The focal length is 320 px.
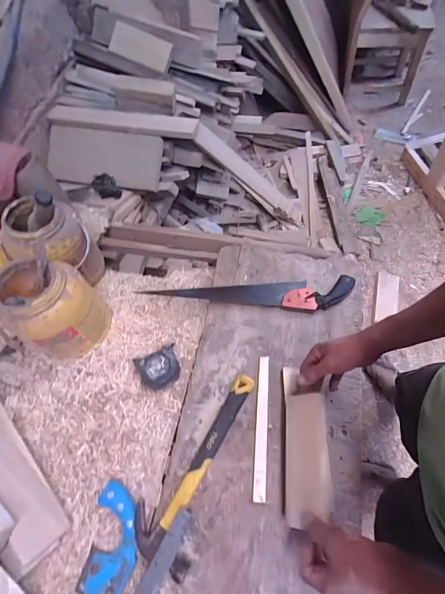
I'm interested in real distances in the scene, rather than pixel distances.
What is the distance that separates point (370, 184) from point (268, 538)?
1.847 meters

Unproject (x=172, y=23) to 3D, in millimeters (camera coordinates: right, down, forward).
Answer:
(-183, -1082, 1287)

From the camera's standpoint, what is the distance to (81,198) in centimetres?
124.3

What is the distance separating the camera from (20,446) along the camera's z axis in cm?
64.1

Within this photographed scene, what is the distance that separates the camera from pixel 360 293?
0.744 m

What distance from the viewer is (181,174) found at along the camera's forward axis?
127.9 cm

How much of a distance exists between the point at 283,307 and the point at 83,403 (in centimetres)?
46.6

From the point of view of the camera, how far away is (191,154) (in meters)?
1.341

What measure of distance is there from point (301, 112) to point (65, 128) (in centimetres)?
140.0

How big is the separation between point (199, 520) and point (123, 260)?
0.922 meters

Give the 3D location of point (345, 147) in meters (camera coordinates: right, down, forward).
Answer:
(0.790, -0.946, 1.940)

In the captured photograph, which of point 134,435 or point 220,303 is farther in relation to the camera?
point 220,303

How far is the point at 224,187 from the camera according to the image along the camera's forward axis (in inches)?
61.18

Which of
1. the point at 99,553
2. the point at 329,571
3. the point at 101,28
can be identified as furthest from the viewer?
the point at 101,28

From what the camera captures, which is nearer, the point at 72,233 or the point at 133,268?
the point at 72,233

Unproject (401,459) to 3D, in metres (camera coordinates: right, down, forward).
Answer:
(0.698, 0.626, 1.175)

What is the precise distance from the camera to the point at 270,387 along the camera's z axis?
2.176 feet

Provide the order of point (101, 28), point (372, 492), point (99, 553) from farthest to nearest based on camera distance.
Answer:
1. point (101, 28)
2. point (372, 492)
3. point (99, 553)

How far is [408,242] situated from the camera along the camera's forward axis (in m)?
1.596

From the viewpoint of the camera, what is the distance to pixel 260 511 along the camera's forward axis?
560 millimetres

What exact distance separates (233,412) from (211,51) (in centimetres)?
153.1

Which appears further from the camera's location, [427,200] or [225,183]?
[427,200]

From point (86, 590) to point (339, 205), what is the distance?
66.67 inches
